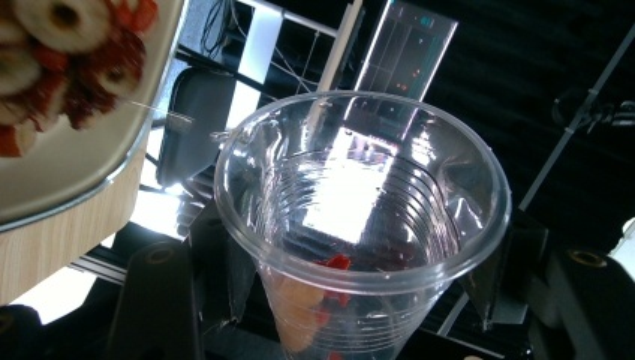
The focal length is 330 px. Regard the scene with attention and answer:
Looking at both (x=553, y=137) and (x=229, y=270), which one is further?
(x=553, y=137)

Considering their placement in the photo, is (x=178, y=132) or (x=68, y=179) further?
(x=178, y=132)

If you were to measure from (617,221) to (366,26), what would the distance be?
78.76 inches

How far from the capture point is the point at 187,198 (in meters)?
1.061

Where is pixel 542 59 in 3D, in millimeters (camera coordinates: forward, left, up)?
(1721, -1211, 649)

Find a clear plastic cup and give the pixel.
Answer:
[360, 225]

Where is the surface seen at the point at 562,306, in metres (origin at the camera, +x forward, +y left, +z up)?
(0.061, -0.047, -0.024)

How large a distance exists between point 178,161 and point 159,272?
94.3 cm

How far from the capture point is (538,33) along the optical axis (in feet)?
5.499

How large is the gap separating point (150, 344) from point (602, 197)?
264.6 centimetres

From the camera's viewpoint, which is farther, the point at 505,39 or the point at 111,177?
the point at 505,39

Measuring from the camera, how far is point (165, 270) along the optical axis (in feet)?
0.214

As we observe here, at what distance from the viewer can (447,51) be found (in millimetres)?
1732

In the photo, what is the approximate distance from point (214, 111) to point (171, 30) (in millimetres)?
955

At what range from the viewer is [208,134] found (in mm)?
1080

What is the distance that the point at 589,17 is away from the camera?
64.37 inches

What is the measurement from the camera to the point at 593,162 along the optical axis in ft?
6.278

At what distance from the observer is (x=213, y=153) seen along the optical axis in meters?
1.201
